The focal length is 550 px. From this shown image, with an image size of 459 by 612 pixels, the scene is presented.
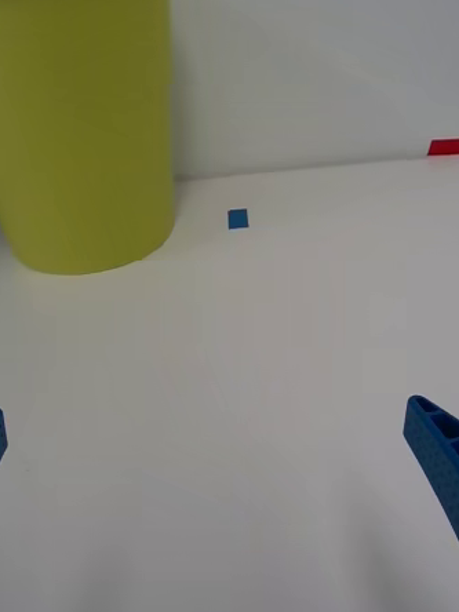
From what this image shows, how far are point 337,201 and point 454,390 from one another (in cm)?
25.6

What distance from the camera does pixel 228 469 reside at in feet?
0.974

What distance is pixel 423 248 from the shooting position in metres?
0.462

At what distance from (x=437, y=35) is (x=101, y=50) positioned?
14.29 inches

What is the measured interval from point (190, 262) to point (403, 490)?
0.252 metres

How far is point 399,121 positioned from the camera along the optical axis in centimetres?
58.6

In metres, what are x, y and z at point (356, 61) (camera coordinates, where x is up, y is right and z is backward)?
(0.250, 0.130, -0.541)

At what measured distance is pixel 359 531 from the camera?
0.875 ft

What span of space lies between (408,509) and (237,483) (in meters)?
0.085

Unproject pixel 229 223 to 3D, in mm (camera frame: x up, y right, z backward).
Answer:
(79, 0, -514)

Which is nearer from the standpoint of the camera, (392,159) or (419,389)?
(419,389)

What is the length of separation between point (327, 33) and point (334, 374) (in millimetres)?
358

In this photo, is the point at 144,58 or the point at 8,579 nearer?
the point at 8,579

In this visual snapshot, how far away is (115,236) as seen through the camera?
441mm

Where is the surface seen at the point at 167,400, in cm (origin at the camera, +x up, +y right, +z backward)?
(-5.8, -3.8, -33.8)

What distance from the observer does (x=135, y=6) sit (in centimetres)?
34.6

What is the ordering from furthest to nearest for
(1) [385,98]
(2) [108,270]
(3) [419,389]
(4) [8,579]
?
(1) [385,98] > (2) [108,270] > (3) [419,389] > (4) [8,579]

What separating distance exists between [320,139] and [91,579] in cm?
48.6

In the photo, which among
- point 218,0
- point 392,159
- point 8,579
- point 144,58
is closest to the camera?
point 8,579

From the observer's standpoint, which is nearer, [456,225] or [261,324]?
[261,324]

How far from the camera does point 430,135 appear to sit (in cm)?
59.9

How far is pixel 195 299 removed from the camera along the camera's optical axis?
0.420 metres

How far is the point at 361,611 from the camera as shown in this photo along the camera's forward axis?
9.39 inches
